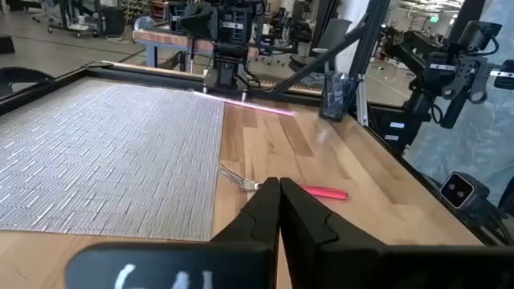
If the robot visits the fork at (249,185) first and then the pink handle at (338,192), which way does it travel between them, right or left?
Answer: right
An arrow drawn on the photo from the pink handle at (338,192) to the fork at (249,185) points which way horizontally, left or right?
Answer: left
